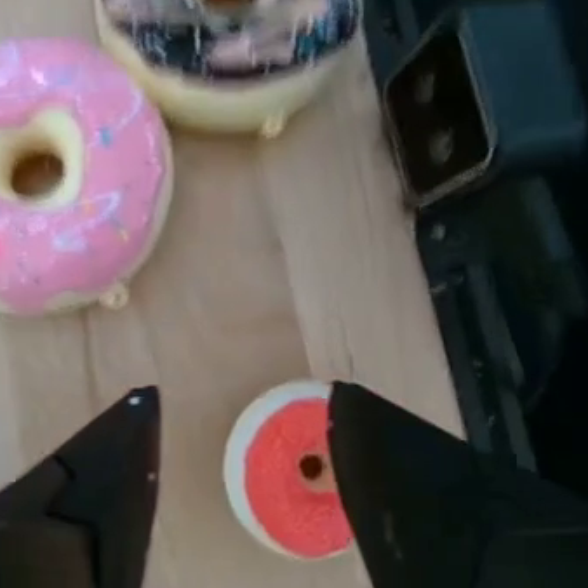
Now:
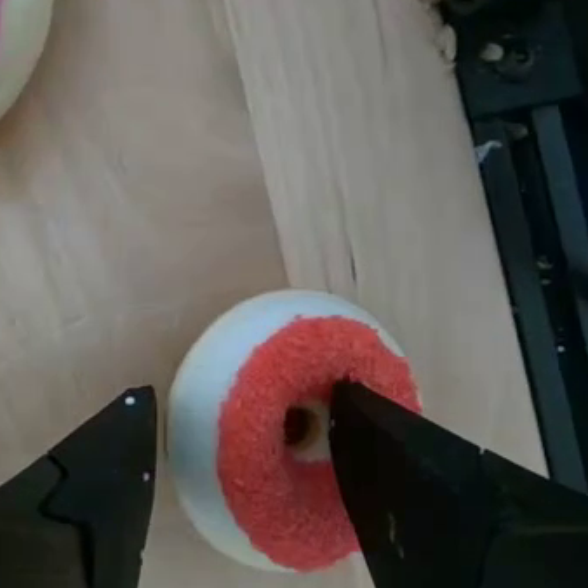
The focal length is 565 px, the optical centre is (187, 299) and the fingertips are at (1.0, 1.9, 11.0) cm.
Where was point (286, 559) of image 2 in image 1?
[293, 546]
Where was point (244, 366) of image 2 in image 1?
[267, 424]
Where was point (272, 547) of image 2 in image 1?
[282, 537]
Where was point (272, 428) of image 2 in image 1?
[285, 464]
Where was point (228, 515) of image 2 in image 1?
[252, 516]
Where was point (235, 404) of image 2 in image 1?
[257, 447]
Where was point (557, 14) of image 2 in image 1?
[478, 218]
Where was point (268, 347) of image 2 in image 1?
[286, 413]
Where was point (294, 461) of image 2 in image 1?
[308, 490]
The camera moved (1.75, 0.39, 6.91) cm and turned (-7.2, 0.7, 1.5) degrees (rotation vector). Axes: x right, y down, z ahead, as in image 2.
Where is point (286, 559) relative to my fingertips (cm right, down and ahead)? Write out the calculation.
Same point in image 1: (293, 546)
Lens distortion: small
Without the rotation = (293, 546) rotated by (7.2, -0.7, -1.5) degrees = (287, 462)
Disparity in y = 462 - 559 = -97 px
Pixels from centre = 462 - 299 = 163 px
Depth = (focal length · move down - pixels from centre · move ahead) / disparity = (565 · 0.39 - 163 · 6.91) / (-97) = (220.35 - 1126.33) / (-97) = -905.98 / (-97) = 9.3 cm
Right of the camera = (x - centre x) · depth / focal length = (286 - 187) · 9.3 / 565 = 1.6 cm
Down from the camera = (y - centre y) · depth / focal length = (559 - 299) · 9.3 / 565 = 4.3 cm
From the fingertips = (right, down, depth) - fingertips = (1.6, 4.3, 9.3) - (1.0, 1.9, 11.0) = (0.6, 2.4, -1.7) cm
Between the fingers? maybe
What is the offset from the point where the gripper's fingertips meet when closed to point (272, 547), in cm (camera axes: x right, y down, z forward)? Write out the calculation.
Same point in image 1: (282, 537)
Lens distortion: small
Without the rotation = (282, 537) rotated by (7.2, -0.7, -1.5) degrees = (276, 455)
Disparity in y = 455 - 547 = -92 px
Pixels from centre = 455 - 299 = 156 px
Depth = (focal length · move down - pixels from centre · move ahead) / disparity = (565 · 0.39 - 156 · 6.91) / (-92) = (220.35 - 1077.96) / (-92) = -857.61 / (-92) = 9.3 cm
Right of the camera = (x - centre x) · depth / focal length = (272 - 187) · 9.3 / 565 = 1.4 cm
Down from the camera = (y - centre y) · depth / focal length = (547 - 299) · 9.3 / 565 = 4.1 cm
From the fingertips = (right, down, depth) - fingertips = (1.4, 4.1, 9.3) - (1.0, 1.9, 11.0) = (0.4, 2.2, -1.7) cm
Between the fingers? maybe
